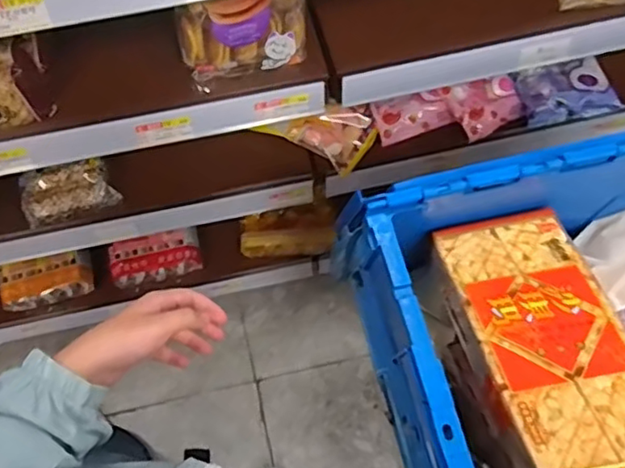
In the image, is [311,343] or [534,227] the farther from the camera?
[311,343]

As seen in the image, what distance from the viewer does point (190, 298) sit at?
506mm

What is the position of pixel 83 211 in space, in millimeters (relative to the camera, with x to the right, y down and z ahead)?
(-356, -36, 913)

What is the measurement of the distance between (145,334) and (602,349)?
14.88 inches

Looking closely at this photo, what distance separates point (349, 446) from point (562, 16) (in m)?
0.954

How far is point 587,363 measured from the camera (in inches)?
21.12

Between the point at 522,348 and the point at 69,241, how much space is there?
69.9 centimetres

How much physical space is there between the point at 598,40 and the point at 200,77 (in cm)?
49.2

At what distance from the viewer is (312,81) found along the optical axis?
28.14 inches

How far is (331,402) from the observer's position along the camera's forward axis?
1.367m

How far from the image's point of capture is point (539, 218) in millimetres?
633

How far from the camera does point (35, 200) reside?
0.886m

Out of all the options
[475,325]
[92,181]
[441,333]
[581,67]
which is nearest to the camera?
[475,325]

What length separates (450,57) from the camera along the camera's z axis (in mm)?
741

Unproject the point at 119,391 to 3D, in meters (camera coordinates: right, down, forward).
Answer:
(-0.419, 0.342, 1.296)

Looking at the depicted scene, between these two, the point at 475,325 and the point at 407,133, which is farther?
the point at 407,133

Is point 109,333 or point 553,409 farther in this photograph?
point 553,409

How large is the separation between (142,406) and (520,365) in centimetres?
98.1

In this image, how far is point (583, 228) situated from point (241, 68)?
0.431 meters

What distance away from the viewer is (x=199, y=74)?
0.684 meters

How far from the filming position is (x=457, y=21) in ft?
2.637

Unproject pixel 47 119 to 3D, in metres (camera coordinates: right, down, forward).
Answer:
(-0.309, -0.134, 0.677)

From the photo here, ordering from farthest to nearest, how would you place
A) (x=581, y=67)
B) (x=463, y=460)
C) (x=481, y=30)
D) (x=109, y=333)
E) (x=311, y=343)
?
(x=311, y=343) → (x=581, y=67) → (x=481, y=30) → (x=463, y=460) → (x=109, y=333)
